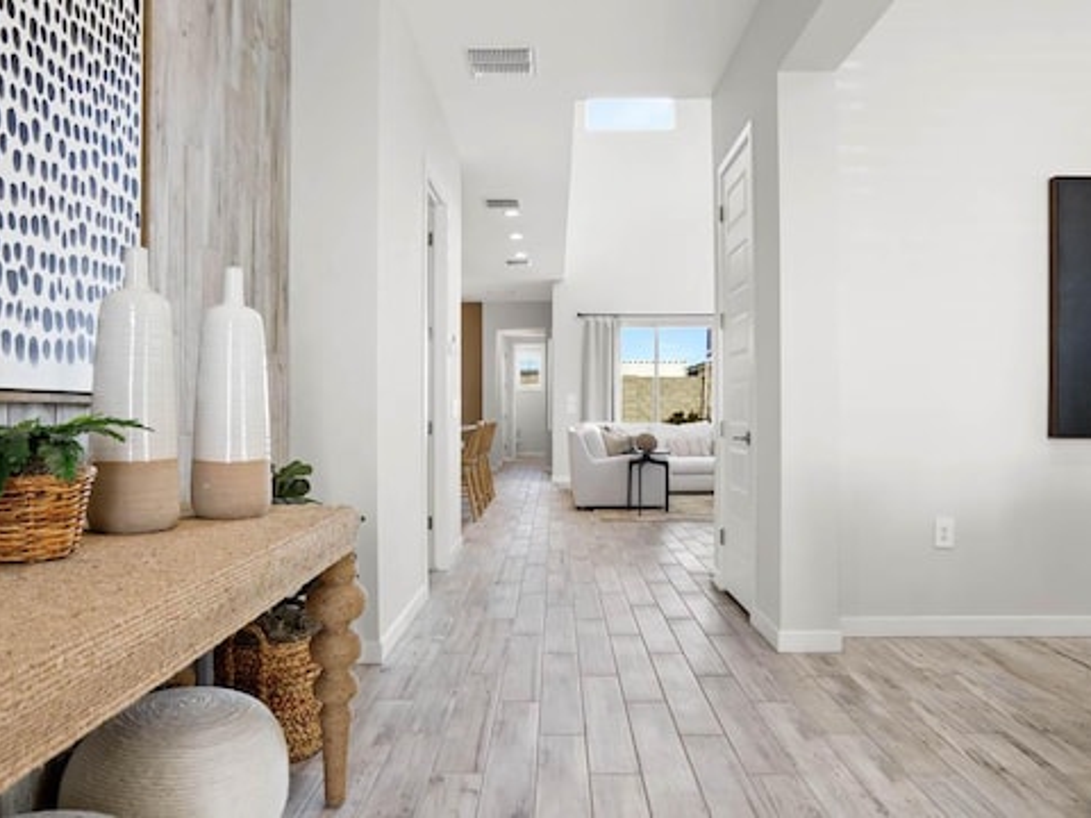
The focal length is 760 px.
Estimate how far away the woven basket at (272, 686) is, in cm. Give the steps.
Edges: (294, 639), (294, 764)
Actual size ~ 32.7 cm
Apparent size = 764 - 639 = 125 px
Distance = focal length * actual size / apparent size = 760 * 32.7 / 125 = 198.8 cm
